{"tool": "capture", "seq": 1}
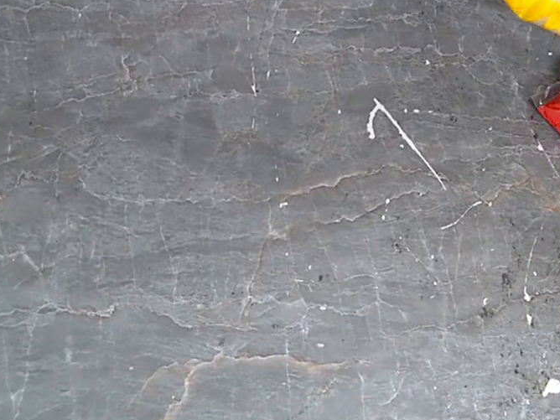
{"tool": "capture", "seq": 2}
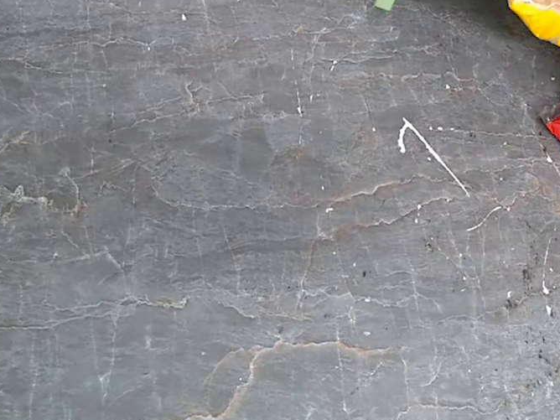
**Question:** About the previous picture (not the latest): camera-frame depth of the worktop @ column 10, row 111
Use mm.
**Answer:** Maybe 330 millimeters.

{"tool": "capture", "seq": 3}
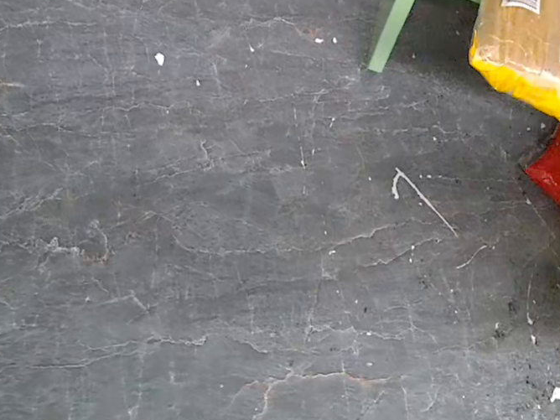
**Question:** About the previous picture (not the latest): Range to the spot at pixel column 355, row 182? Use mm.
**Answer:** It's about 377 millimeters away.

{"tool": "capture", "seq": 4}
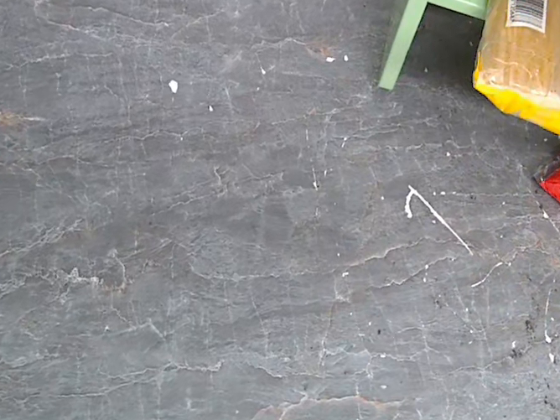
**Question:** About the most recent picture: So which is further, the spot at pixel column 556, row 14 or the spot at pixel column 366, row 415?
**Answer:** The farther one is the spot at pixel column 366, row 415.

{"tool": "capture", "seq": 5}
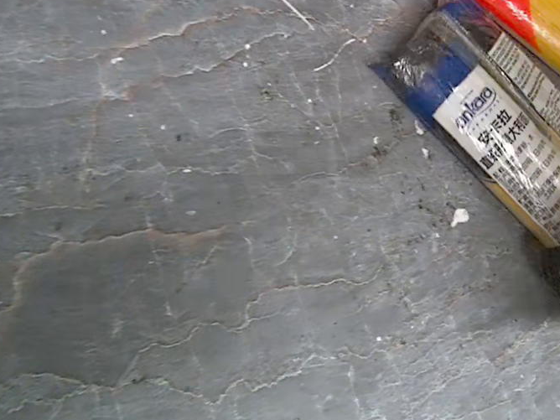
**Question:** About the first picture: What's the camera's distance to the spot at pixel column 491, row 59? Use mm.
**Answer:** 363 millimeters, roughly.

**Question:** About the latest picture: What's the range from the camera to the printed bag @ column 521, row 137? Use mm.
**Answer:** 289 millimeters from the camera.

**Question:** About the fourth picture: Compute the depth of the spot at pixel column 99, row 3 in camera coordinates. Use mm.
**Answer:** Maybe 482 millimeters.

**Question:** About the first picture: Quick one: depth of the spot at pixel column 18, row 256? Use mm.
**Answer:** Somewhere near 316 millimeters.

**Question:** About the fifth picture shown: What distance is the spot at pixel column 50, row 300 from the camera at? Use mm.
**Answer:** I'd say 250 millimeters.

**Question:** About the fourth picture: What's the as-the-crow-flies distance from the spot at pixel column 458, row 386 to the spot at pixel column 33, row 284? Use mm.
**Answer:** About 289 millimeters apart.

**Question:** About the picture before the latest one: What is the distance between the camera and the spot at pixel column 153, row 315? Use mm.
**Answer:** Maybe 398 millimeters.

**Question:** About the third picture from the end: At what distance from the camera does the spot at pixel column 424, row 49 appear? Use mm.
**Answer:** The spot at pixel column 424, row 49 sits about 490 millimeters away.

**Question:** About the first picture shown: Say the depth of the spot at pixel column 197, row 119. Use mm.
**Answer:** It's about 337 millimeters away.

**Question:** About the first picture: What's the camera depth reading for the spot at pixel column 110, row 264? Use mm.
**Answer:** Around 319 millimeters.

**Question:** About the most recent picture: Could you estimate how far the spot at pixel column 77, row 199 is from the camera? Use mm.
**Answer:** Somewhere near 260 millimeters.

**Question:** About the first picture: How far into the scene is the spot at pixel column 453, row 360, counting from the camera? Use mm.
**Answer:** About 323 millimeters.

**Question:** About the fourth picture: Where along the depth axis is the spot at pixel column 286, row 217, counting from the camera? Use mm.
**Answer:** Approximately 426 millimeters.

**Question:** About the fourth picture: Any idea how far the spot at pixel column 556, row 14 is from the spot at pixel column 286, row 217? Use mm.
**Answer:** Around 228 millimeters.

